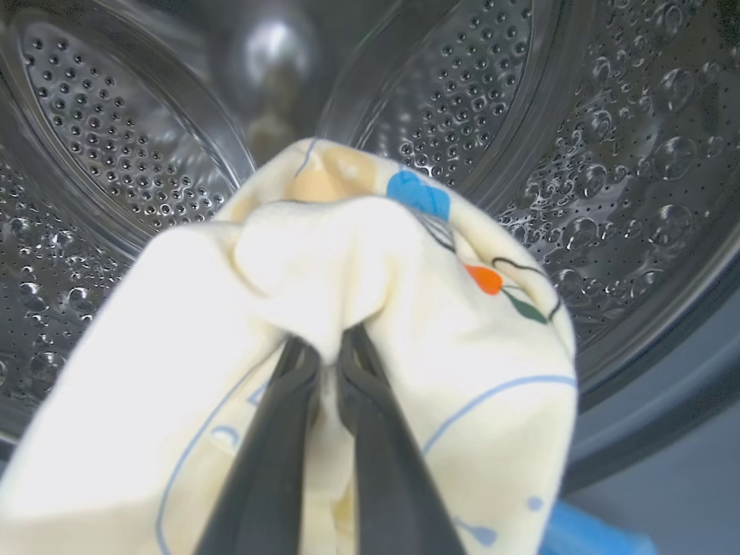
Prompt: camera to the point at <656, 388> distance pls
Tell me briefly.
Response: About 131 mm.

Prompt: What distance separates the point at <684, 418> from the camera? Tell me briefly.
Response: Maybe 121 mm.

Prompt: What's the depth of the point at <667, 423> in this frame? Answer in a sentence.
Response: I'd say 125 mm.

